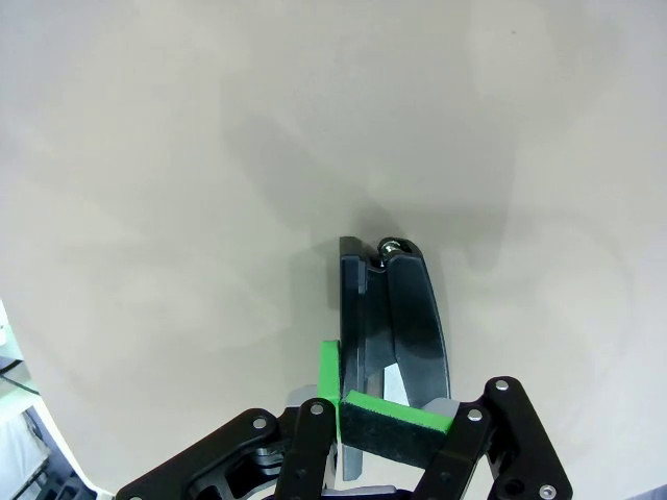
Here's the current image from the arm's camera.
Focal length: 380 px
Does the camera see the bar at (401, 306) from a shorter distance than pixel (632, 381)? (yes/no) yes
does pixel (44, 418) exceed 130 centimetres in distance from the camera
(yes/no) no
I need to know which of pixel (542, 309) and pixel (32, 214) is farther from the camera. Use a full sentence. Checking pixel (542, 309) against pixel (32, 214), the farther from the camera turns out to be pixel (32, 214).
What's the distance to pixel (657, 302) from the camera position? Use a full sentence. The distance between the camera and pixel (657, 302) comes out to 15.2 centimetres.
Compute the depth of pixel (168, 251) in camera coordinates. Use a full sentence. Measured from the camera, pixel (168, 251) is 18.1 centimetres away.
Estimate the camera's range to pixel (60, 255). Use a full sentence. Pixel (60, 255) sits 19.3 centimetres from the camera.
